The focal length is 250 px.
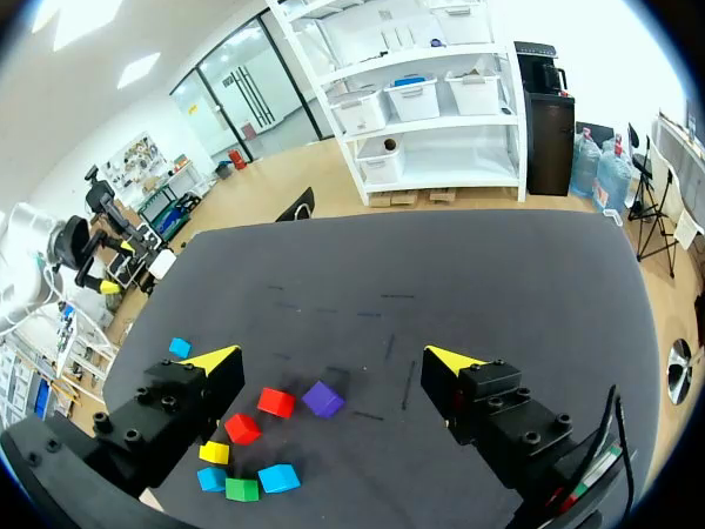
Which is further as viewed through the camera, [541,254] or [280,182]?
[280,182]

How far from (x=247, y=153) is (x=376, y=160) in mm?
3597

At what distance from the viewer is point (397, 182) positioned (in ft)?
5.077

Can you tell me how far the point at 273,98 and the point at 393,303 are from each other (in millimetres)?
4115

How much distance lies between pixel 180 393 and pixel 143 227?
4.242 meters

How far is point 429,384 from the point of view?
0.349 feet

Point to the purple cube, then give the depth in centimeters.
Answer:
[323,399], 23.6 centimeters

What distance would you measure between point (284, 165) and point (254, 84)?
5.217 feet

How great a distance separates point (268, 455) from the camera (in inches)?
8.92

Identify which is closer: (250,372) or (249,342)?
(250,372)

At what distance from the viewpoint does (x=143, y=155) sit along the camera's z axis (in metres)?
2.993

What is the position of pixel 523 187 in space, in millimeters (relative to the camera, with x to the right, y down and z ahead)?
(1067, -473, 1222)

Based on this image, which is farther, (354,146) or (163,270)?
(163,270)

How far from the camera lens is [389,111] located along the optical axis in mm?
1326

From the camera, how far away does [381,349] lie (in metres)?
0.287

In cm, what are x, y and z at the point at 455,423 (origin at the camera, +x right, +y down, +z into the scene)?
(4.2, 6.3, 7.8)

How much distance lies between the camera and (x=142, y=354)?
437mm

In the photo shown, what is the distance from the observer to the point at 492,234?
13.27 inches
